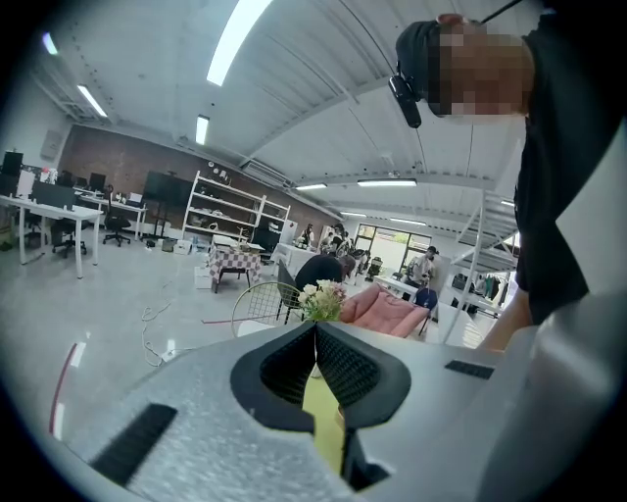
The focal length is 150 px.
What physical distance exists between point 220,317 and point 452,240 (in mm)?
6253

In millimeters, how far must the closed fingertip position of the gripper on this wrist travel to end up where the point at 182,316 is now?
1932

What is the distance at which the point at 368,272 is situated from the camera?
4662 millimetres

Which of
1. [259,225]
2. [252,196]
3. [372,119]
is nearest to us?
[372,119]

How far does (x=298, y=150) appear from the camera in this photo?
115.37 inches

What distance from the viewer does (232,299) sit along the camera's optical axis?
76.89 inches

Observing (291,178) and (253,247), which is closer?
(253,247)

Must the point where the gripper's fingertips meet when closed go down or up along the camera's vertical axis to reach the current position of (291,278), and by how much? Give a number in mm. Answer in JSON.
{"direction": "down", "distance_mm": 235}

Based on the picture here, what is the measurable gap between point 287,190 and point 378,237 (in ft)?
11.39

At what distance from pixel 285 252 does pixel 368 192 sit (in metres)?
2.98

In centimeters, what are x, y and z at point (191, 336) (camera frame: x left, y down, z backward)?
(116.5, 84.1, -104.2)

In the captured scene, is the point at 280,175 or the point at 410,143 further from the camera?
the point at 280,175

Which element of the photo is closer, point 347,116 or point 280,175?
point 347,116

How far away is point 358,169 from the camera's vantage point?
10.031 ft

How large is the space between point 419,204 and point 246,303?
15.768ft

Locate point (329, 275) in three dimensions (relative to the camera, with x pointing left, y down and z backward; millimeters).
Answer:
(-174, 297, -1634)

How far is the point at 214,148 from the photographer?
10.263ft

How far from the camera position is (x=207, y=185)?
346.8 cm

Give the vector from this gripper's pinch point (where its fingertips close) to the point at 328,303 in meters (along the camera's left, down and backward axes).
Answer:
(-0.034, 0.105, -0.301)

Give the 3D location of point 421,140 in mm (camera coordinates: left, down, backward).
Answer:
(-1563, -1570, -1578)

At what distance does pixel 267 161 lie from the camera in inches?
148.96

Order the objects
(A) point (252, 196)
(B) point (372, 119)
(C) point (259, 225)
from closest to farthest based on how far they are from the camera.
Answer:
(B) point (372, 119), (A) point (252, 196), (C) point (259, 225)

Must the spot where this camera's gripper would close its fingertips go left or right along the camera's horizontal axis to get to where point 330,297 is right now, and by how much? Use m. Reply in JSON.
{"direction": "right", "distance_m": 0.040}

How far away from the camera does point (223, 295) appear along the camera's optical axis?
6.438 ft

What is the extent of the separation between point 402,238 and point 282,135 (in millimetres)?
4261

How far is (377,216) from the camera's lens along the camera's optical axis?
4.54 metres

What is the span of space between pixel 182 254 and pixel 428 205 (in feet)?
21.22
